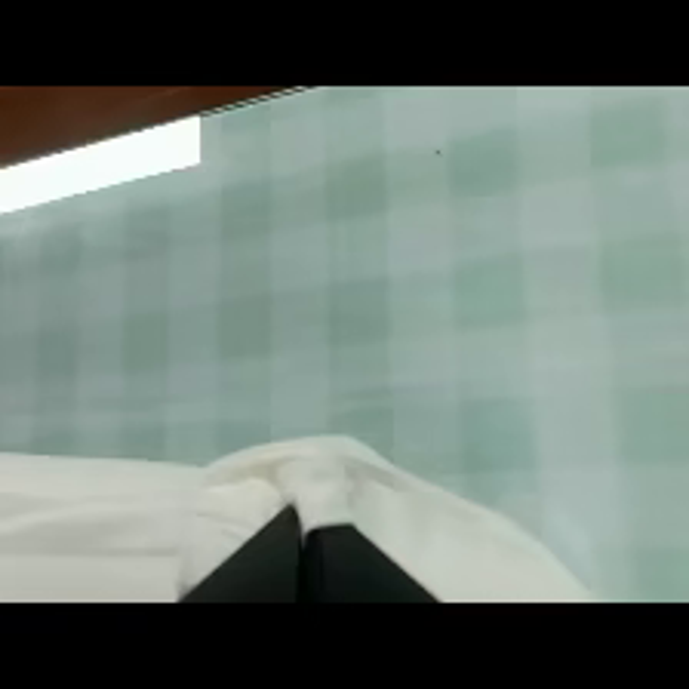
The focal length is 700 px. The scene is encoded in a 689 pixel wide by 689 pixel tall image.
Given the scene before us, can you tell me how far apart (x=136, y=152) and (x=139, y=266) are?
0.089m

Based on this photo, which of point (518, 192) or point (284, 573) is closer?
point (284, 573)

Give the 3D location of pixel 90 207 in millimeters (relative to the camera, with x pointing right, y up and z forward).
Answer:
(-158, 133, 534)

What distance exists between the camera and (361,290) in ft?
1.435

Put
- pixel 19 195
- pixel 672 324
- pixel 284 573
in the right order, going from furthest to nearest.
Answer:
pixel 19 195 → pixel 672 324 → pixel 284 573

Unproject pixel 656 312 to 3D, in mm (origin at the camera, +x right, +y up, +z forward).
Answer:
(187, 37, 370)

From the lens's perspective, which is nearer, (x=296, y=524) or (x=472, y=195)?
(x=296, y=524)

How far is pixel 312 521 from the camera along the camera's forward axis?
0.179m

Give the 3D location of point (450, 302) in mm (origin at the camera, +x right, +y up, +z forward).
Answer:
(89, 47, 414)

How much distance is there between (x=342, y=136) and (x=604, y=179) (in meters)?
0.164

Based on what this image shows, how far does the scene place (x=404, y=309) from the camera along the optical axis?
1.393 feet

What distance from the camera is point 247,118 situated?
49.0 cm

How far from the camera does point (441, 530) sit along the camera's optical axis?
0.389 meters

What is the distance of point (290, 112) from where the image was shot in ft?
1.566

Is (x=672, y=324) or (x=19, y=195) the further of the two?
(x=19, y=195)

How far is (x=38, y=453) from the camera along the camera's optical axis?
518mm

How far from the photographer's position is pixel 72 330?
1.719 feet

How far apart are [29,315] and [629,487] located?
0.431 metres

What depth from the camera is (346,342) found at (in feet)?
1.431

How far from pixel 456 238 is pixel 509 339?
7.0cm

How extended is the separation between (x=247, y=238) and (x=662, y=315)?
0.840 feet

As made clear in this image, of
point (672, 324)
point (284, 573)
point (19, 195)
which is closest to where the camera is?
point (284, 573)

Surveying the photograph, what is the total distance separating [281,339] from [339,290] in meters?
0.049
